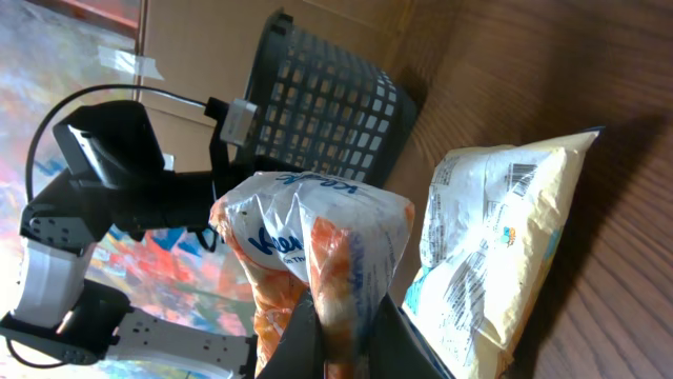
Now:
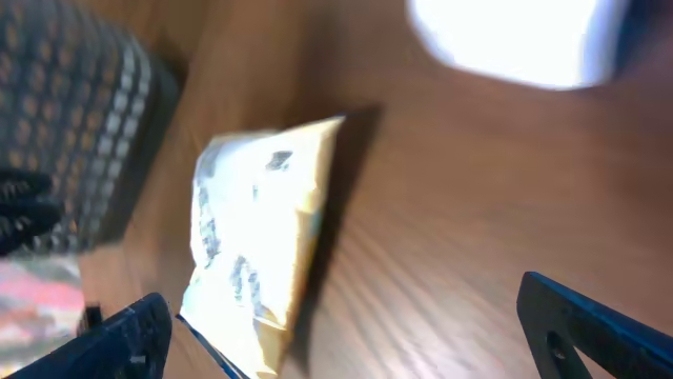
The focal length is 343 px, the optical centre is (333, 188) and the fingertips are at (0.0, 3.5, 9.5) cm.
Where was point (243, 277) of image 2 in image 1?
[466, 285]
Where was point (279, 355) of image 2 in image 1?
[496, 374]
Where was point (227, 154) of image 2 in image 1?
[464, 165]
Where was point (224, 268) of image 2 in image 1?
[448, 273]
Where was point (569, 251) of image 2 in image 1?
out of view
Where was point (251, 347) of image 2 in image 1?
[466, 355]
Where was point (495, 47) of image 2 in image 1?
out of view
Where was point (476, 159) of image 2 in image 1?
out of view
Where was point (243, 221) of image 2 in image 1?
[472, 231]
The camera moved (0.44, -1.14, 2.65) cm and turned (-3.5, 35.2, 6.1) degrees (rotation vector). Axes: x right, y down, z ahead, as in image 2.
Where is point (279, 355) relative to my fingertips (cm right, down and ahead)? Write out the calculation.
In image 1: (496, 374)
Lens distortion: small
Without the rotation = (496, 374) rotated by (3.5, -35.2, -6.1) degrees = (288, 326)
Shift in y = 326 - 355 = -29 px
Pixels from centre = 326 - 188 = 138 px
Depth = (focal length * move down - pixels from centre * move ahead) / shift = (343 * (-1.14) - 138 * 2.65) / (-29) = (-391.02 - 365.7) / (-29) = -756.72 / (-29) = 26.1 cm
Right of the camera = (x - centre x) * depth / focal length = (279 - 333) * 26.1 / 343 = -4.1 cm
Down from the camera = (y - centre y) * depth / focal length = (355 - 188) * 26.1 / 343 = 12.7 cm
From the fingertips = (right, down, depth) - fingertips = (-4.1, 12.7, 26.1) - (0.0, 3.5, 9.5) = (-4.1, 9.2, 16.6) cm
Would closing now pinch that exact spot? no
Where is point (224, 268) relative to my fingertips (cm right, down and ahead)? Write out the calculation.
In image 1: (448, 273)
Lens distortion: small
Without the rotation = (448, 273) rotated by (3.5, -35.2, -6.1) degrees = (238, 248)
Shift in y = 248 - 268 = -20 px
Pixels from centre = 248 - 188 = 60 px
Depth = (focal length * move down - pixels from centre * move ahead) / shift = (343 * (-1.14) - 60 * 2.65) / (-20) = (-391.02 - 159) / (-20) = -550.02 / (-20) = 27.5 cm
Right of the camera = (x - centre x) * depth / focal length = (224 - 333) * 27.5 / 343 = -8.7 cm
Down from the camera = (y - centre y) * depth / focal length = (268 - 188) * 27.5 / 343 = 6.4 cm
From the fingertips = (right, down, depth) - fingertips = (-8.7, 6.4, 27.5) - (0.0, 3.5, 9.5) = (-8.7, 2.9, 18.0) cm
Would closing now pinch that exact spot? no
